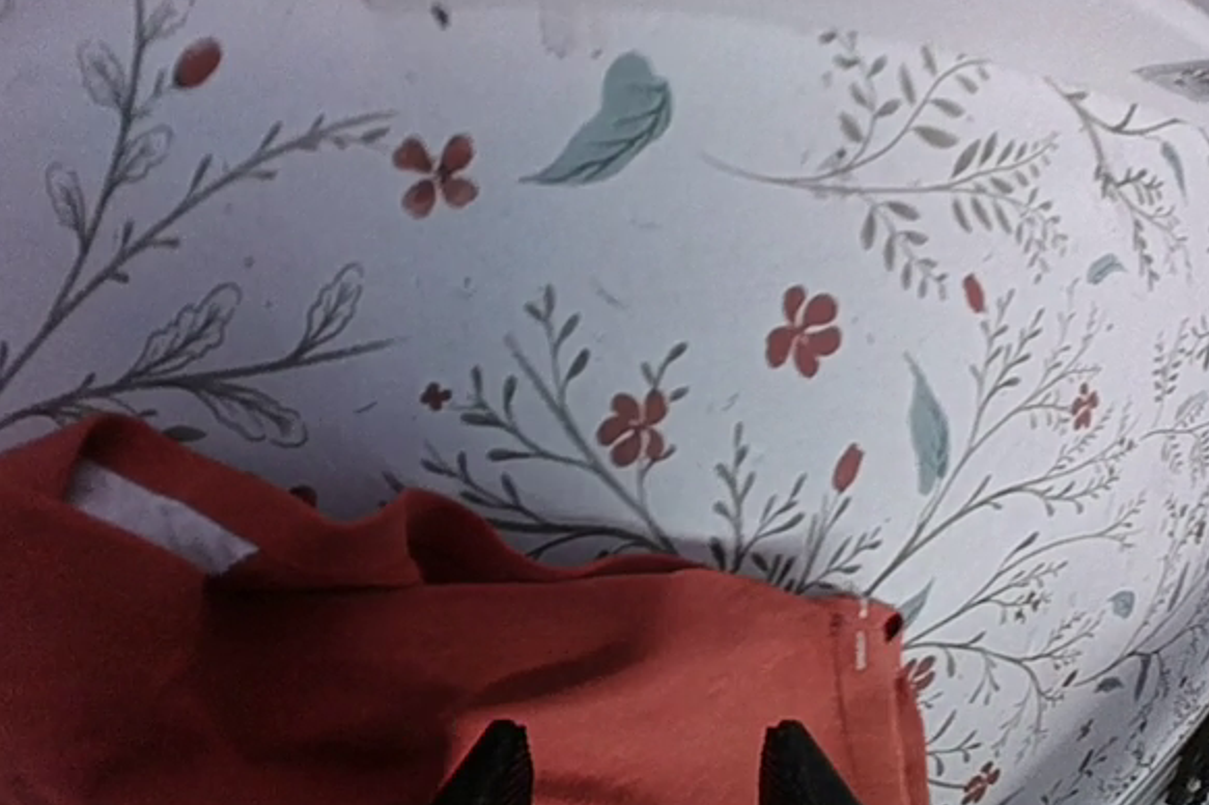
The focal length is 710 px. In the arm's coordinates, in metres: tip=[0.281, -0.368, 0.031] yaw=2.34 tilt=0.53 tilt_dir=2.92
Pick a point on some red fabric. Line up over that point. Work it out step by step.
Red fabric: pixel (239, 735)
Going straight down, the gripper lands at: (601, 695)
Gap right in the image: about -0.058 m
Gap up in the image: about 0.003 m
Image right, in the arm's axes = (cos(yaw), sin(yaw)) = (cos(2.34), sin(2.34)) = (-0.696, 0.718)
Image up, in the arm's axes = (-sin(yaw), cos(yaw)) = (-0.718, -0.696)
Move = gap right * image right + gap up * image up = -0.058 * (-0.696, 0.718) + 0.003 * (-0.718, -0.696) = (0.038, -0.044) m
Goal = tip + move = (0.281, -0.368) + (0.038, -0.044) = (0.319, -0.412) m
Distance to move = sqrt(0.038^2 + (-0.044)^2) = 0.058 m
Lined up to begin with (within 0.02 m)? 0.058 >= 0.02, so no
